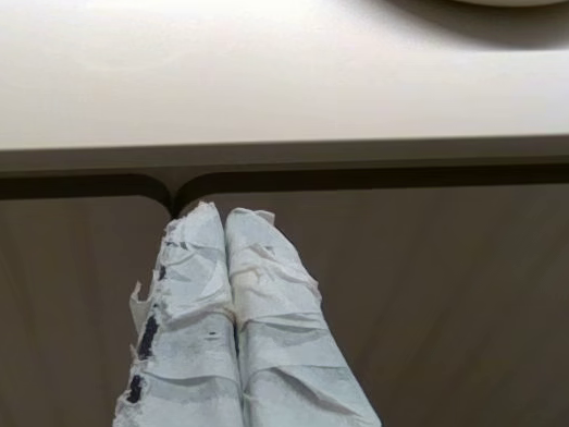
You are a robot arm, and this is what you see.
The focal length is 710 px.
Give me the range from the camera to pixel (9, 228). Answer in inches. Round it. Reply in plain English.
=> Its depth is about 15 inches.
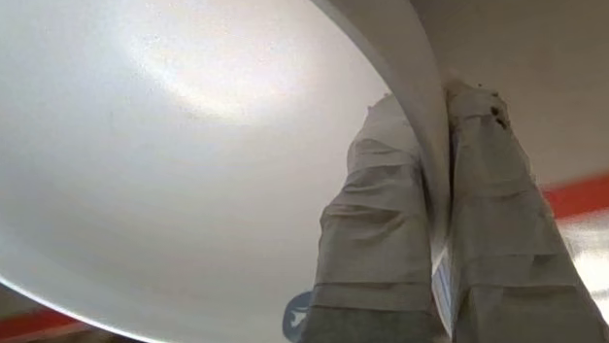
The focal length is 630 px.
Give me the range from the camera to the bowl at (79, 76). Answer in inches. Round it. Reply in plain English.
=> Its depth is about 6 inches.
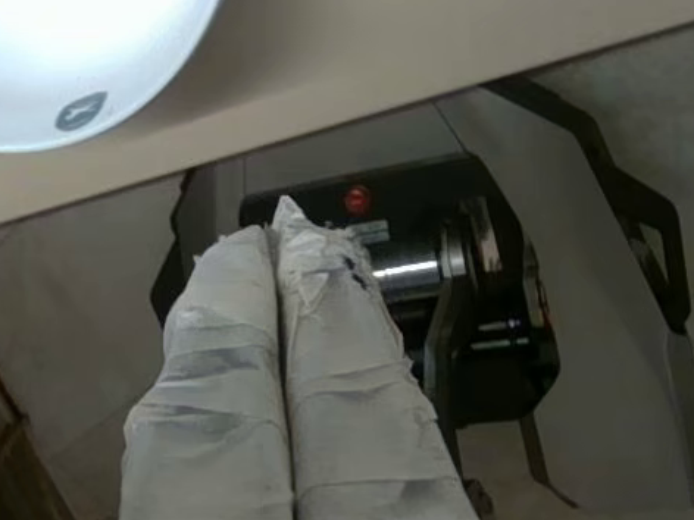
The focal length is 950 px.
Give me the range from the camera to pixel (237, 50). Answer in inches. Round it. Reply in plain English.
=> Its depth is about 10 inches.
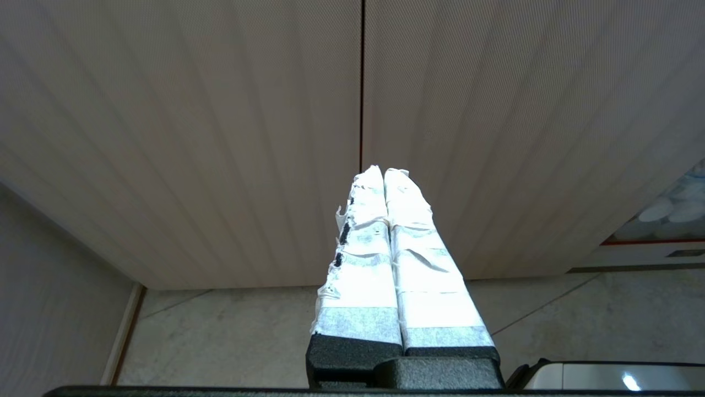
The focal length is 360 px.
Give me the range from the camera to the ribbed doors at (221, 138). Answer in inches. Round it. Reply in plain English.
=> Its depth is about 15 inches.
